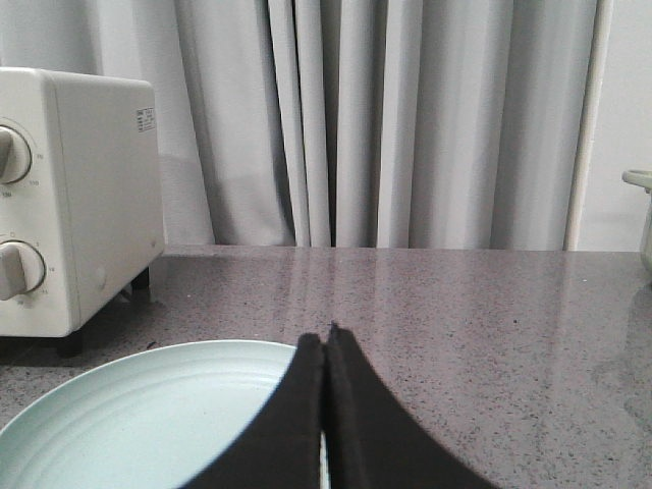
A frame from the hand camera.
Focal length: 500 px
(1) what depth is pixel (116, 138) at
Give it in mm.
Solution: 408 mm.
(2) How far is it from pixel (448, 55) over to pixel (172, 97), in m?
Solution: 0.36 m.
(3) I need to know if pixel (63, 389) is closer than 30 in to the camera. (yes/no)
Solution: Yes.
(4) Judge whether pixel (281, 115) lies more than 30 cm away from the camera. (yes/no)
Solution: Yes.
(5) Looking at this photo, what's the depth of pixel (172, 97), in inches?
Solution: 25 in.
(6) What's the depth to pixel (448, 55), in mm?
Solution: 649 mm.
